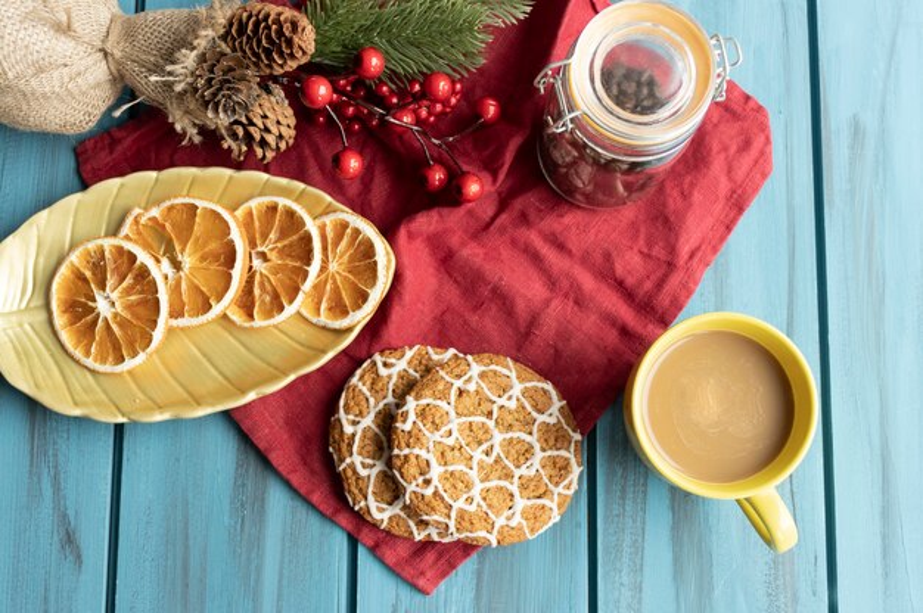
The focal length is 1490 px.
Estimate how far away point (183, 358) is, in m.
0.691
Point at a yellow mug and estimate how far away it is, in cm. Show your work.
Pixel: (765, 478)
Edge pixels: (689, 319), (789, 548)
Size in pixels = sqrt((789 - 689)^2 + (548 - 319)^2) = 250 px
Physical size ≈ 11.0 cm
Depth = focal length * physical size / size in pixels = 1490 * 11.0 / 250 = 65.6 cm
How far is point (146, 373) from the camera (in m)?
0.689
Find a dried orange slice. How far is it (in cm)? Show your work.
Pixel: (109, 305)
Edge pixels: (105, 239), (114, 372)
Size in pixels = sqrt((114 - 105)^2 + (372 - 239)^2) = 133 px
Physical size ≈ 6.1 cm
Depth = focal length * physical size / size in pixels = 1490 * 6.1 / 133 = 68.3 cm
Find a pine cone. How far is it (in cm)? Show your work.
Pixel: (263, 127)
Edge pixels: (235, 158), (288, 102)
Size in pixels = sqrt((288 - 235)^2 + (158 - 102)^2) = 77 px
Physical size ≈ 3.5 cm
Depth = focal length * physical size / size in pixels = 1490 * 3.5 / 77 = 67.7 cm
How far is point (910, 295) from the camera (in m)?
0.721
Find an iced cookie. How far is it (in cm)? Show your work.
Pixel: (373, 436)
Edge pixels: (376, 525), (384, 351)
Size in pixels = sqrt((384 - 376)^2 + (525 - 351)^2) = 174 px
Physical size ≈ 8.1 cm
Depth = focal length * physical size / size in pixels = 1490 * 8.1 / 174 = 69.4 cm
